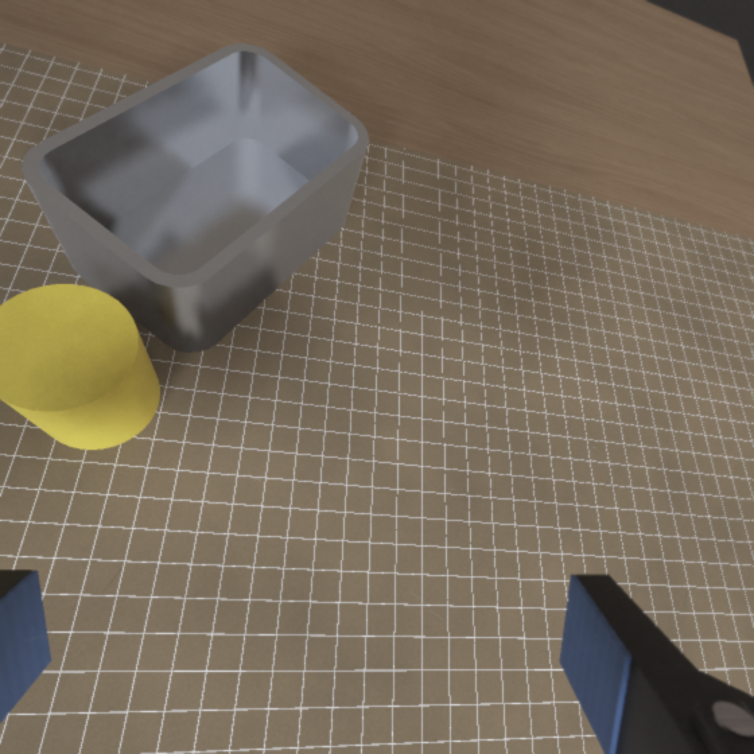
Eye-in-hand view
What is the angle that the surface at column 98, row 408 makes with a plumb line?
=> 0 deg
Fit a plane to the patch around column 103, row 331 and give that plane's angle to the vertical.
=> 90 deg
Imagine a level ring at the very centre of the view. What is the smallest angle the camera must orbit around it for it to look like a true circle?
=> 27 deg
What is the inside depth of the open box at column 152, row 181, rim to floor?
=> 4 cm
